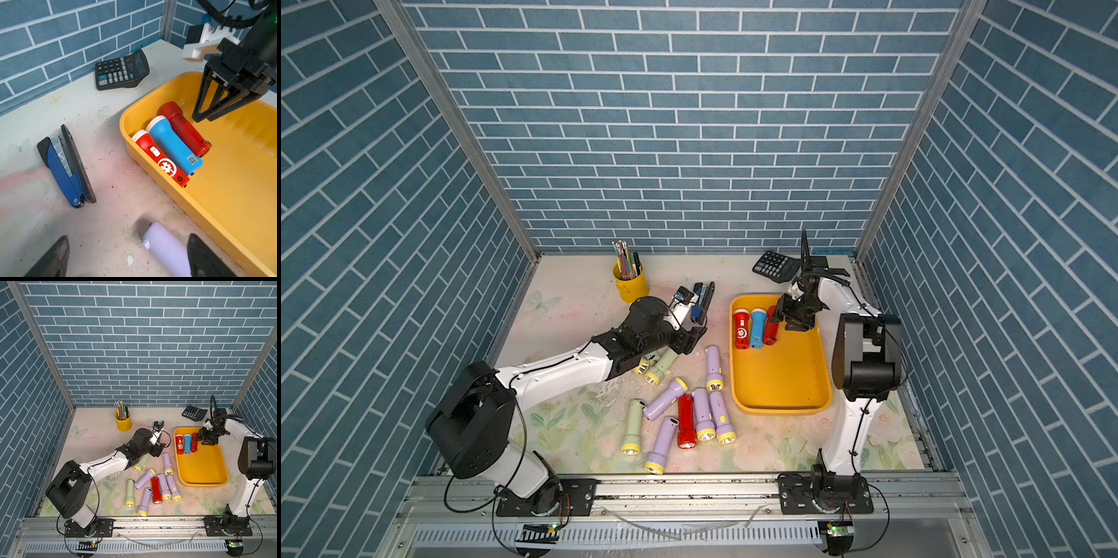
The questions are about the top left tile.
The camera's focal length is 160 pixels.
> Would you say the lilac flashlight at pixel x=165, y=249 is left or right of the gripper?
Right
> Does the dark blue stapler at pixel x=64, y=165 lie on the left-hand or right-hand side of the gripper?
Left
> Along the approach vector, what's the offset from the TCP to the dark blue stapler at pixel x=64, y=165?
15.9 centimeters
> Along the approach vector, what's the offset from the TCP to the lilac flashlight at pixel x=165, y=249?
5.8 centimeters
